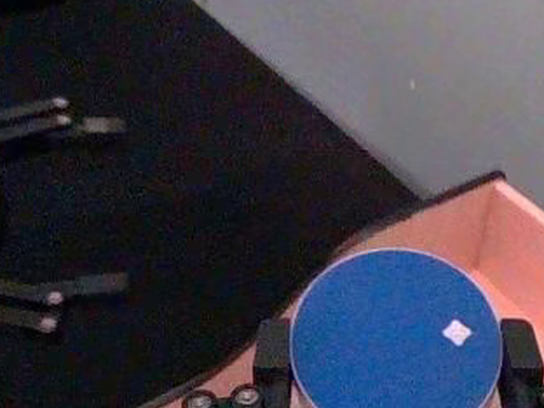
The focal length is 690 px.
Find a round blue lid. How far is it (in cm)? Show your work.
Position in the image: (393, 330)
Opposite edges: (292, 346), (499, 346)
Size in pixels = 499 − 292 = 207 px
True size ≈ 4.6 cm
Depth = focal length × true size ÷ size in pixels = 690 × 4.6 ÷ 207 = 15.3 cm
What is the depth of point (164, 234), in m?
0.461
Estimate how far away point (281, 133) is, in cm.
56.8
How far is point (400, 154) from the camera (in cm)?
52.7
